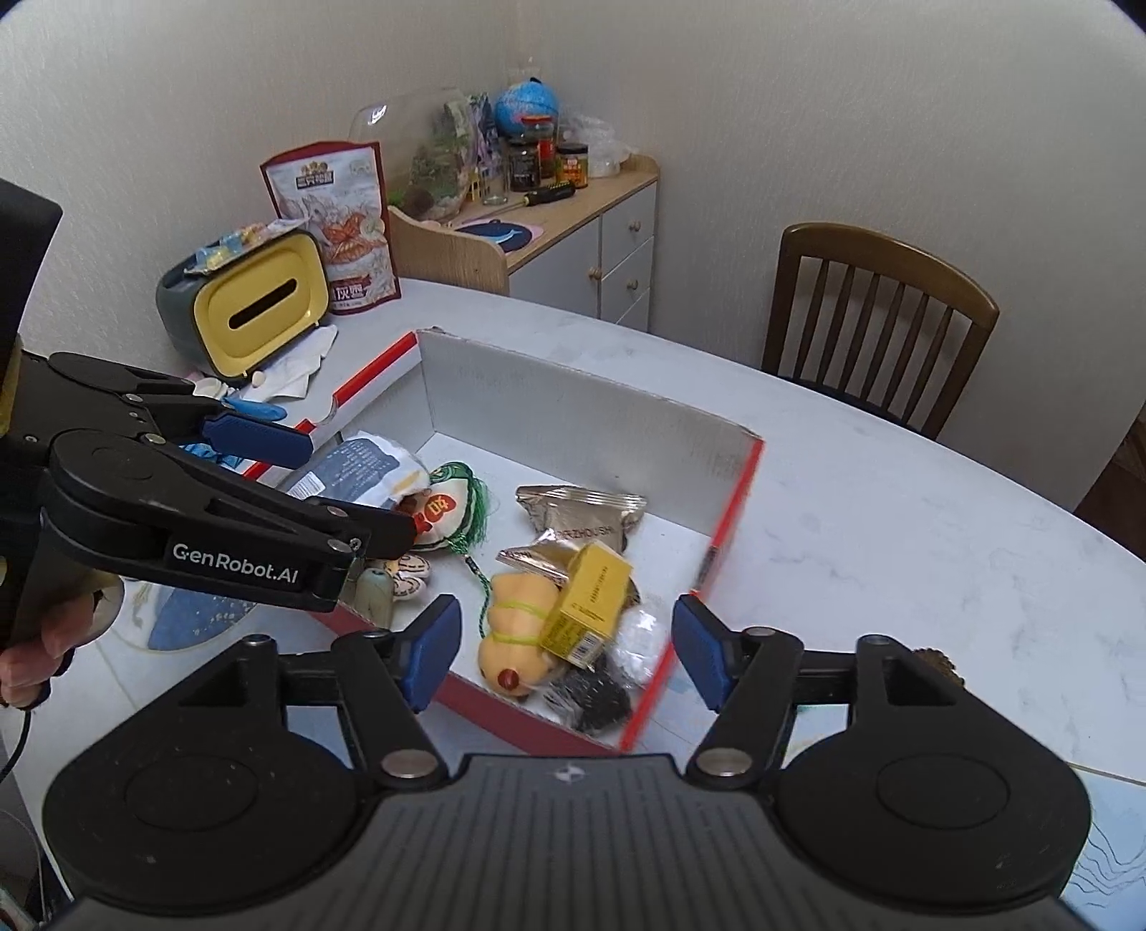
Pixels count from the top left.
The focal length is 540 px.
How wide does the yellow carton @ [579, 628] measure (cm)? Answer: 3.3 centimeters
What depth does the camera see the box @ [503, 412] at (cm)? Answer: 41.6 centimeters
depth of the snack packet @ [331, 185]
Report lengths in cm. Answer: 52.4 centimeters
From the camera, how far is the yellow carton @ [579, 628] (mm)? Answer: 269 millimeters
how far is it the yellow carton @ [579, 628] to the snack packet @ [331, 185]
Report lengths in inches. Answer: 22.5 inches
